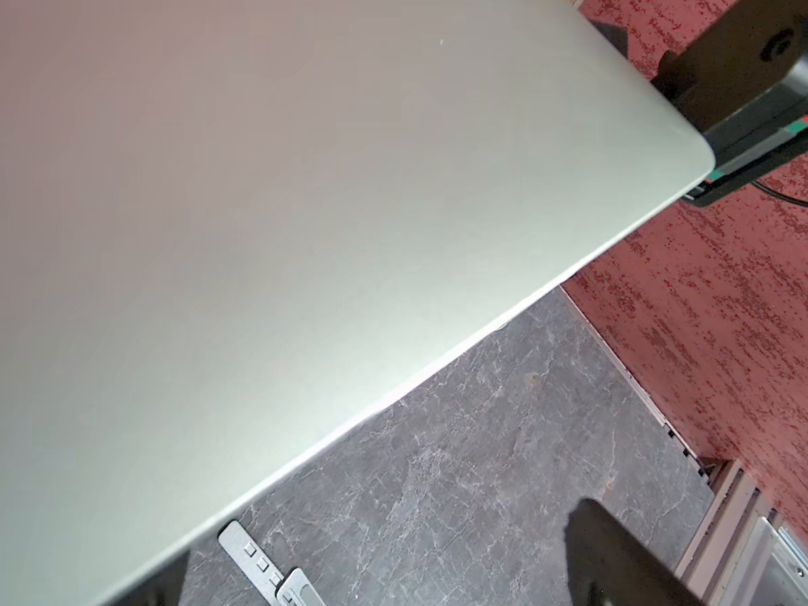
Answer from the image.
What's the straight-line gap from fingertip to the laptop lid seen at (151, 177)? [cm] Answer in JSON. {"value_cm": 7.9}
